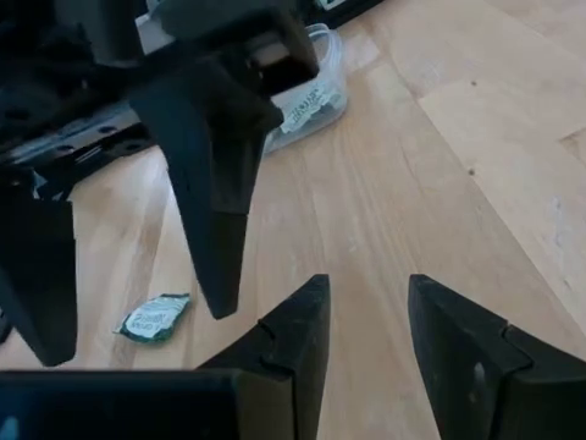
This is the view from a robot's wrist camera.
The sachet @ [156, 319] and the tub @ [302, 104] sit about 193mm from each other.
The spot at pixel [403, 242] and the spot at pixel [205, 314] sit about 132mm from each other.
The spot at pixel [287, 322] and the spot at pixel [531, 50] sit about 276mm from each other.
